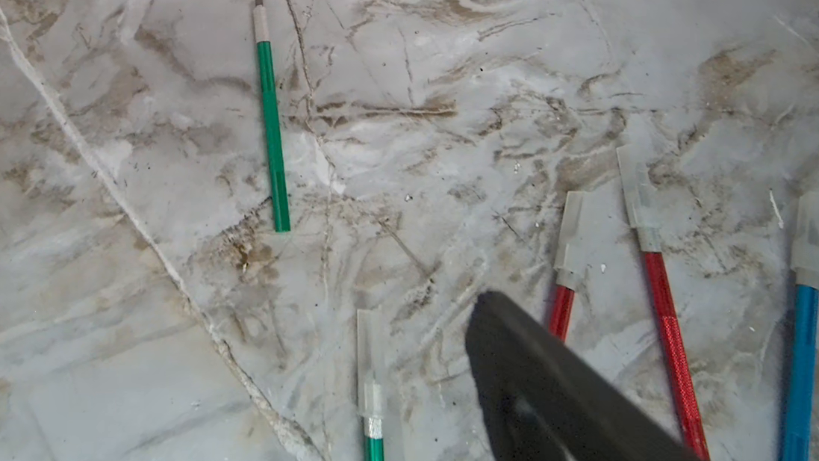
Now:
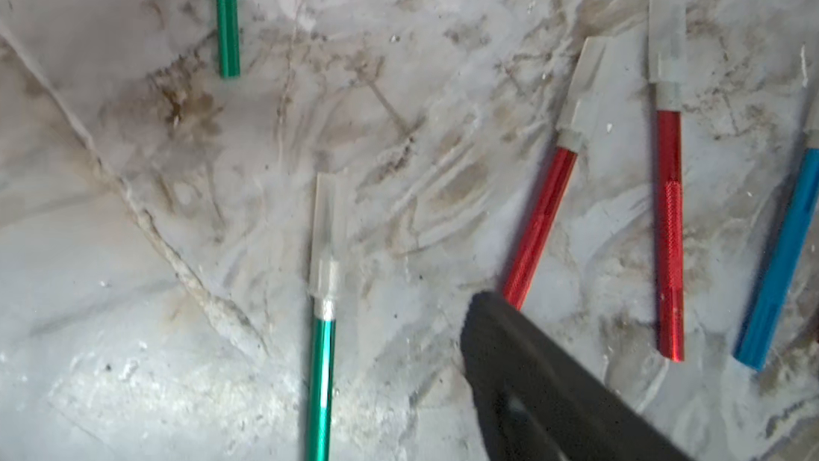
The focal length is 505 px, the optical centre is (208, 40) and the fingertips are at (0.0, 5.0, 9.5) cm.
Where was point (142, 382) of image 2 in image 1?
out of view
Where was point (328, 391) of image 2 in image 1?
out of view
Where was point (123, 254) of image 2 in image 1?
[208, 378]
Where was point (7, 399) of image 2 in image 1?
out of view
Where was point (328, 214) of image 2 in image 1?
[368, 345]
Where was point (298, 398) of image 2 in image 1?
out of view
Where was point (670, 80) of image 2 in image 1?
[646, 225]
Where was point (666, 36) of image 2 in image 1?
[635, 188]
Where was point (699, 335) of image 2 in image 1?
out of view
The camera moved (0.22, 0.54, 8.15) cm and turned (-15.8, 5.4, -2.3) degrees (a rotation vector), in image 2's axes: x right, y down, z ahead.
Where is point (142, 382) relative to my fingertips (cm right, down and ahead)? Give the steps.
Match in image 1: out of view, so can't triangulate
Depth ≈ 17.6 cm
Right of the camera ≈ -2.3 cm
Down from the camera ≈ 11.1 cm
From the fingertips = (right, down, depth) - fingertips = (-2.3, 11.1, 17.6) - (0.0, 5.0, 9.5) = (-2.3, 6.1, 8.1) cm
Between the fingers? no
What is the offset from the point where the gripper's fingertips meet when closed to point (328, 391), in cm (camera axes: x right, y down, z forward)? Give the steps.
Match in image 1: out of view, so can't triangulate
Depth ≈ 18.0 cm
Right of the camera ≈ 4.3 cm
Down from the camera ≈ 11.7 cm
From the fingertips = (right, down, depth) - fingertips = (4.3, 11.7, 18.0) - (0.0, 5.0, 9.5) = (4.3, 6.7, 8.5) cm
Between the fingers? no
